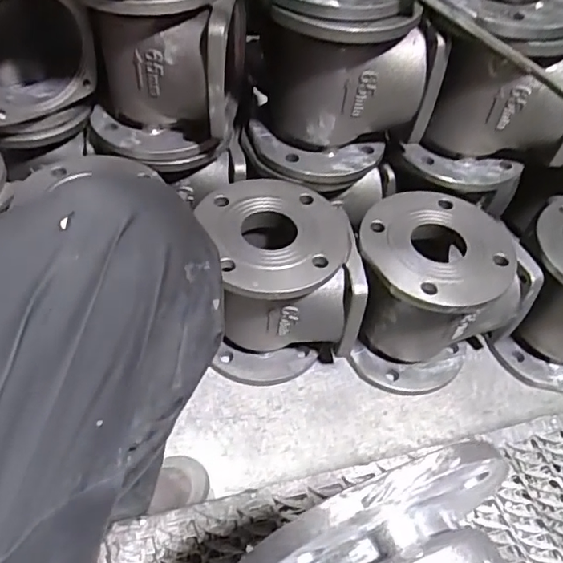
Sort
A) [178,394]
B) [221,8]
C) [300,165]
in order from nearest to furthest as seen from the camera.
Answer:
1. [178,394]
2. [221,8]
3. [300,165]

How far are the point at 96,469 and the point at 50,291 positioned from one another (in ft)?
0.326

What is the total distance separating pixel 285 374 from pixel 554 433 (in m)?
0.342

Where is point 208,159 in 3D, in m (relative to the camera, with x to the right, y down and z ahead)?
(-0.094, -0.158, 0.733)

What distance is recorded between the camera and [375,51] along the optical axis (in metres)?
0.591

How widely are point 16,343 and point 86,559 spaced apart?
154 millimetres

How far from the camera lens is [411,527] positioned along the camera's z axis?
29.2 cm

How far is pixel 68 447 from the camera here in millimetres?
295

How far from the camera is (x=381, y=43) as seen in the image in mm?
585

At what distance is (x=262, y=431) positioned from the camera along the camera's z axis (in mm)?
701

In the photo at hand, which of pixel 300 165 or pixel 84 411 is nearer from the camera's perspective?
pixel 84 411

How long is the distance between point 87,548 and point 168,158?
481 mm

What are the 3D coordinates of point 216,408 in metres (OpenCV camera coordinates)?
(-0.083, 0.161, 0.718)

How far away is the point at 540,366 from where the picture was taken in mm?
767

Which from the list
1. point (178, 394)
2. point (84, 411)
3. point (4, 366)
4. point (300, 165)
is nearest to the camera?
point (4, 366)

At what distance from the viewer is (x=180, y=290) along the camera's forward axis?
31.7 centimetres

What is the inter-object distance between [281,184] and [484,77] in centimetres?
25.5

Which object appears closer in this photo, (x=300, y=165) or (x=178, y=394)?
(x=178, y=394)

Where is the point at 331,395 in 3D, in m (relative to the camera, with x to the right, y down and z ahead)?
(0.065, 0.148, 0.738)

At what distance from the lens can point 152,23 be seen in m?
0.584

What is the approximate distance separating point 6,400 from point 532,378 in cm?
68.9

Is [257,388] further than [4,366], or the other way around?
[257,388]

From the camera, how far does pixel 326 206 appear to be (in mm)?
670
